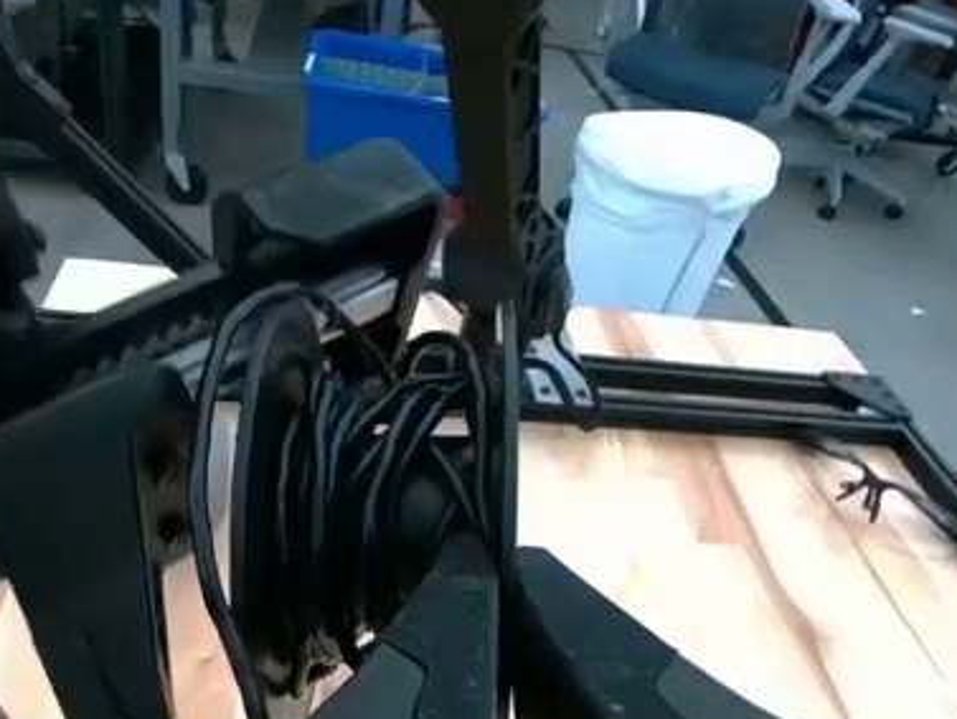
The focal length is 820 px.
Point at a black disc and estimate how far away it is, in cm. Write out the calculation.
Pixel: (288, 356)
Endpoints: (259, 668), (284, 306)
Size in the image = √((284 − 259)² + (668 − 306)²) = 363 px
True size ≈ 5.1 cm
Distance = focal length × true size ÷ size in the image = 820 × 5.1 ÷ 363 = 11.5 cm
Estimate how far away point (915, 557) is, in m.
0.602
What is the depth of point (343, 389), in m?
0.123
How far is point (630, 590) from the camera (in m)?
0.534
